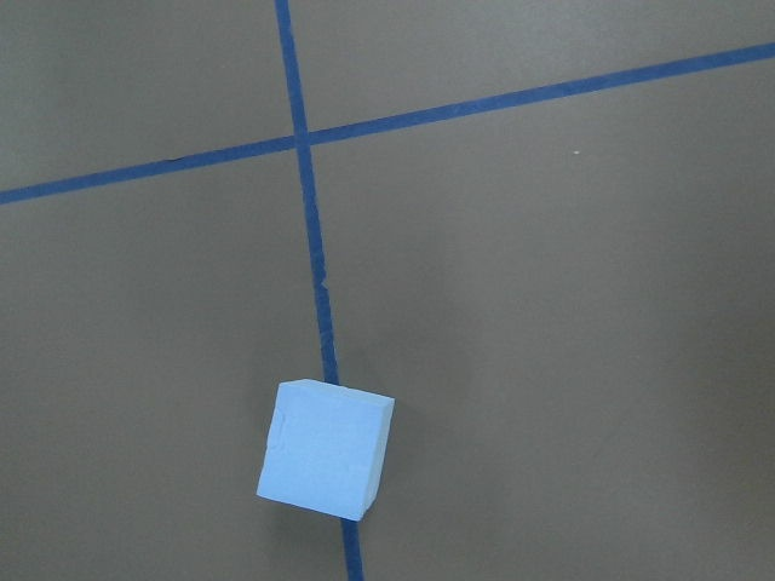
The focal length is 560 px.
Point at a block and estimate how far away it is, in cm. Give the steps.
Pixel: (327, 441)
Edge pixels: (313, 509), (339, 387)
Size in the image = √((339 − 313)² + (509 − 387)²) = 125 px
Real size ≈ 6.5 cm
Distance = focal length × real size / size in the image = 560 × 6.5 / 125 = 29.1 cm
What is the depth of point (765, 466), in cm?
32.6
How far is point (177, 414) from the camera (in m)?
0.379
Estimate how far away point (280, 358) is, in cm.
37.4
